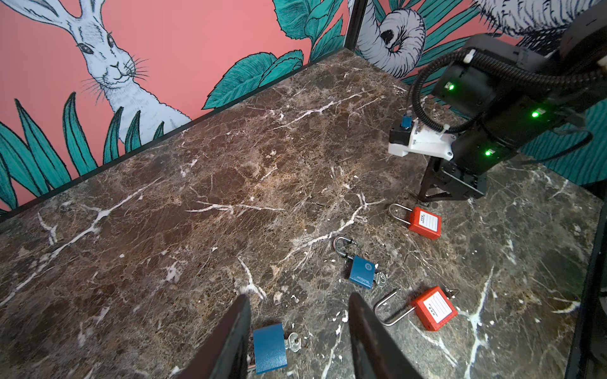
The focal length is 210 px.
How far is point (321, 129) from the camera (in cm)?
49.5
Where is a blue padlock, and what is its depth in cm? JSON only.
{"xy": [363, 274], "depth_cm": 32.2}
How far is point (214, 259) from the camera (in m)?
0.332
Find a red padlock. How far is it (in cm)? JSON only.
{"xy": [424, 223], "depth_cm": 36.7}
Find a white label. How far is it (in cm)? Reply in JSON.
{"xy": [435, 303], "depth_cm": 30.2}
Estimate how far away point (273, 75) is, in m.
0.609
